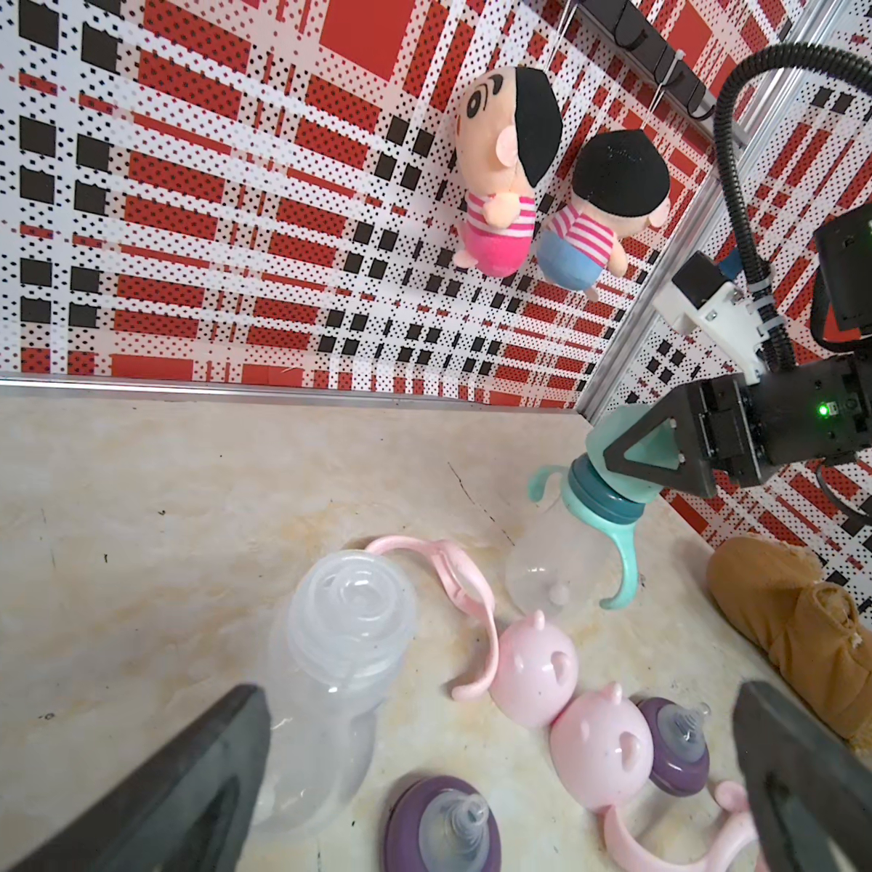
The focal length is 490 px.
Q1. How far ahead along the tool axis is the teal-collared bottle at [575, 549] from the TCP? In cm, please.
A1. 26.0 cm.

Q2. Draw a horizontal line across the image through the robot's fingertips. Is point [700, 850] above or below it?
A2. Below.

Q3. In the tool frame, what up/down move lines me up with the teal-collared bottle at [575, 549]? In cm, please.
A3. Down by 17.8 cm.

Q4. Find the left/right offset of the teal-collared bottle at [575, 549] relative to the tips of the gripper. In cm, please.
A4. Right by 6.5 cm.

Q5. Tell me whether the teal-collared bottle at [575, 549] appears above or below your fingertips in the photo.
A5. Above.

